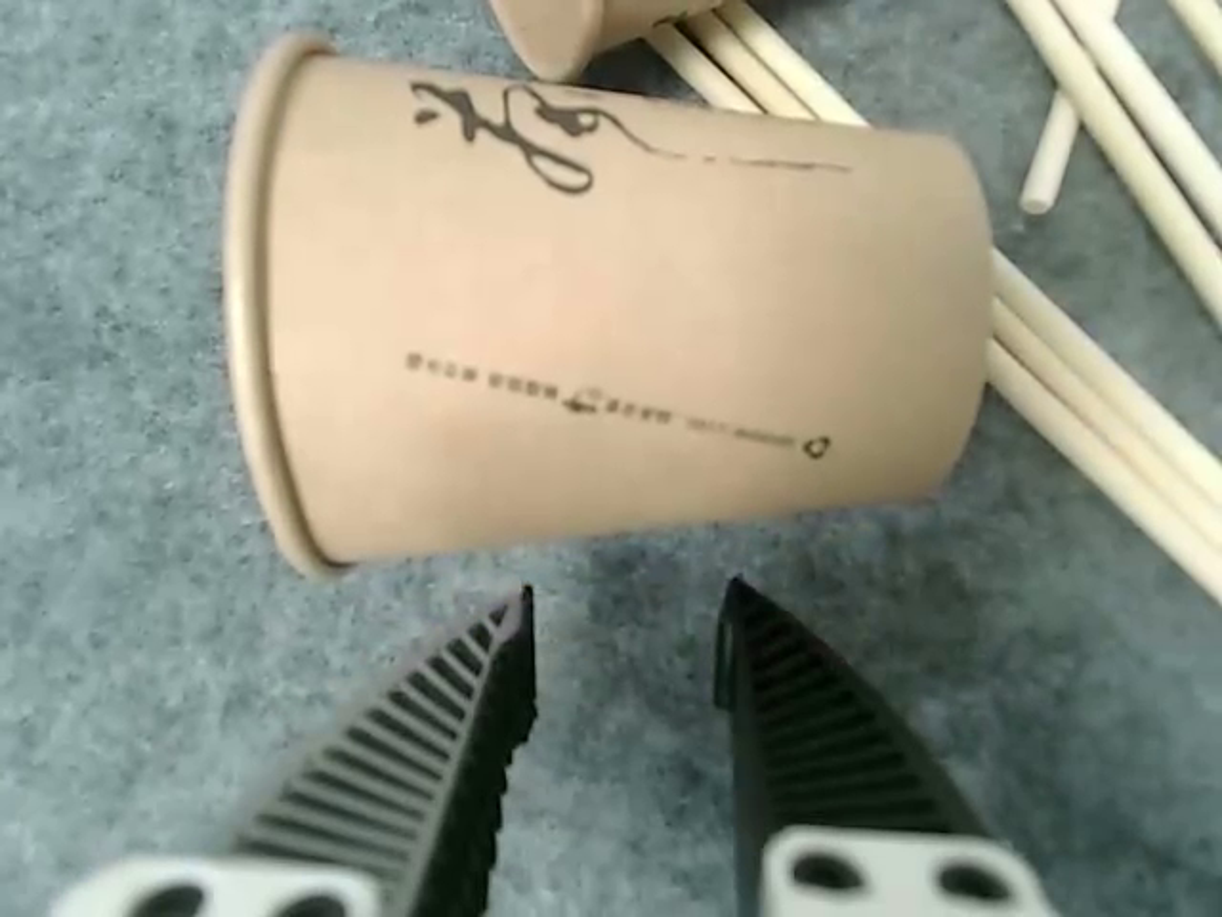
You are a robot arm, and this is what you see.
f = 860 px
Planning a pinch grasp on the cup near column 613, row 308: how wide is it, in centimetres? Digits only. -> 5.2
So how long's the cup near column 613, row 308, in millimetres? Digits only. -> 83
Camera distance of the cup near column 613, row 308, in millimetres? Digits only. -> 92
